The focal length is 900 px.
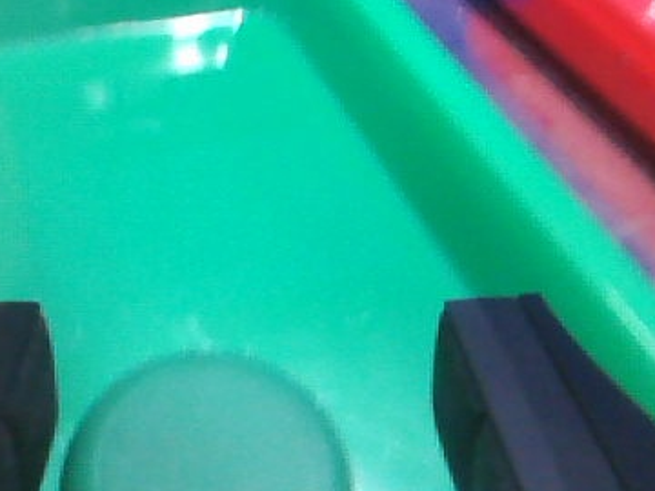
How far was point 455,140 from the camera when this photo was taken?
0.246 metres

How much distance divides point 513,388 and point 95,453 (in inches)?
2.10

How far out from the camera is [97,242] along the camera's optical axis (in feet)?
0.776

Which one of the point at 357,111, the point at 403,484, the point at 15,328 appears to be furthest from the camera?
the point at 357,111

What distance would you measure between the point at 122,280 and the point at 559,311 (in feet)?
0.352

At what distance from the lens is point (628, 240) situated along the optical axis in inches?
10.66

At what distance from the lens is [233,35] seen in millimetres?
301

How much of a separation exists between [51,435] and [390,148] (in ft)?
0.550

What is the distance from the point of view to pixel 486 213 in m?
0.239

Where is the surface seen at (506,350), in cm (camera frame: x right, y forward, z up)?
(2.0, 10.7, -1.2)

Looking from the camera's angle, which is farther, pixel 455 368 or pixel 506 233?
pixel 506 233

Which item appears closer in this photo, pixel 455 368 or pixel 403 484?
pixel 455 368

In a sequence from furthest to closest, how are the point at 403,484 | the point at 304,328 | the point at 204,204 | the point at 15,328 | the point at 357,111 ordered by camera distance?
the point at 357,111
the point at 204,204
the point at 304,328
the point at 403,484
the point at 15,328

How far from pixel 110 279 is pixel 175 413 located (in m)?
0.113

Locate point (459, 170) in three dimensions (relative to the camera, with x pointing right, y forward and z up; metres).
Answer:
(0.035, 0.246, 0.020)

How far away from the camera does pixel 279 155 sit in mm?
267

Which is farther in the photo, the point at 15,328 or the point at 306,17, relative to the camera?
the point at 306,17

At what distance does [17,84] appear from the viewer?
0.884 feet

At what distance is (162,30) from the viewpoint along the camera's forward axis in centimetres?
29.7

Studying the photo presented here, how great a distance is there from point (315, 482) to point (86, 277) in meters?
0.126

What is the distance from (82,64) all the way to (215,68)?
43 millimetres

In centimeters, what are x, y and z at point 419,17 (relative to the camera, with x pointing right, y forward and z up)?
(3.5, 33.4, 8.5)

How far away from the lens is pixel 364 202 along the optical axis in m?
0.260
